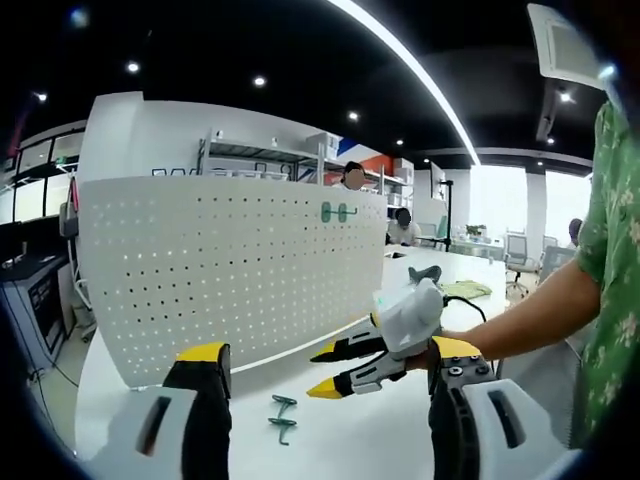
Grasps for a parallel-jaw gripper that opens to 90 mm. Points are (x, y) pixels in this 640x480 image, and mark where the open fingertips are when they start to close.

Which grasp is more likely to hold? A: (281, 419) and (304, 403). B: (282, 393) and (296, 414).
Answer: B

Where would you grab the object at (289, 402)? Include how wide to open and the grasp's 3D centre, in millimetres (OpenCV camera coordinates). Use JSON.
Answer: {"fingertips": [[262, 397], [309, 406]], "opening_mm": 84, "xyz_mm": [-68, 270, 284]}

